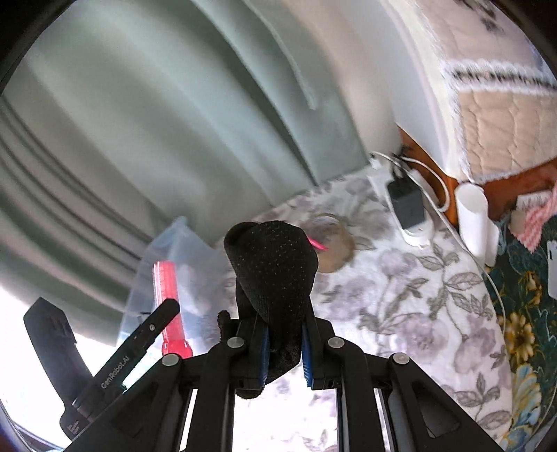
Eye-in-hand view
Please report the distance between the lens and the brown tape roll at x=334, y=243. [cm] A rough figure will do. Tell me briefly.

The camera is 31 centimeters from the brown tape roll at x=334, y=243.

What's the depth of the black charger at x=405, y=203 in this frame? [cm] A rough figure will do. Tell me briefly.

Around 24 centimeters.

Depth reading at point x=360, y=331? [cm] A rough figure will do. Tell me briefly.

Its depth is about 26 centimeters.

